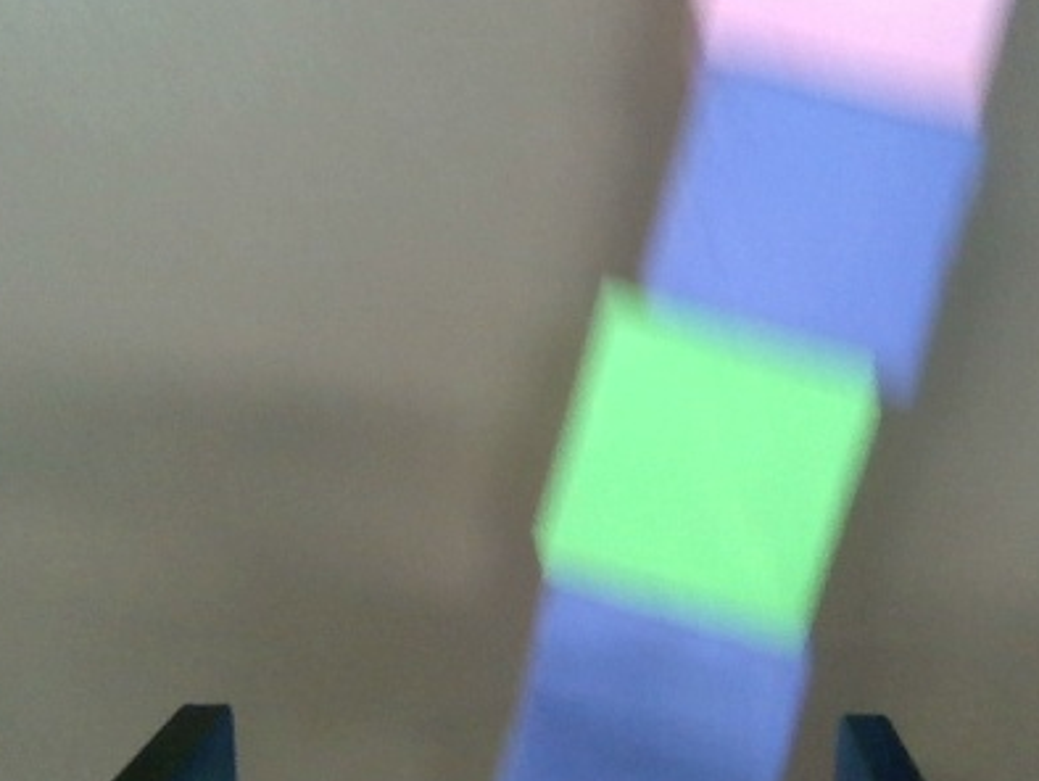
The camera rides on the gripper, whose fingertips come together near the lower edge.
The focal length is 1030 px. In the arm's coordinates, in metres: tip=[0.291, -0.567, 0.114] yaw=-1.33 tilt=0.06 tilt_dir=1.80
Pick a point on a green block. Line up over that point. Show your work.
Green block: pixel (713, 447)
Spot straight below the gripper: (571, 634)
Gap right in the image ≈ 0.031 m
Gap up in the image ≈ 0.042 m
Image right, in the arm's axes = (cos(yaw), sin(yaw)) = (cos(-1.33), sin(-1.33)) = (0.238, -0.971)
Image up, in the arm's axes = (-sin(yaw), cos(yaw)) = (0.971, 0.238)
Move = gap right × image right + gap up × image up = 0.031 × (0.238, -0.971) + 0.042 × (0.971, 0.238) = (0.048, -0.020) m
New position = tip + move = (0.291, -0.567) + (0.048, -0.020) = (0.339, -0.587) m
Length of the move = √(0.048² + (-0.020)²) = 0.052 m
Already lined up (within 0.02 m)? 0.052 ≥ 0.02, so no
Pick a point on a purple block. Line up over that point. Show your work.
Purple block: pixel (655, 724)
Spot straight below the gripper: (571, 634)
Gap right in the image ≈ 0.019 m
Gap up in the image ≈ -0.020 m
Image right, in the arm's axes = (cos(yaw), sin(yaw)) = (cos(-1.33), sin(-1.33)) = (0.238, -0.971)
Image up, in the arm's axes = (-sin(yaw), cos(yaw)) = (0.971, 0.238)
Move = gap right × image right + gap up × image up = 0.019 × (0.238, -0.971) + (-0.020) × (0.971, 0.238) = (-0.015, -0.023) m
New position = tip + move = (0.291, -0.567) + (-0.015, -0.023) = (0.276, -0.590) m
Length of the move = √((-0.015)² + (-0.023)²) = 0.027 m
Already lined up (within 0.02 m)? 0.027 ≥ 0.02, so no
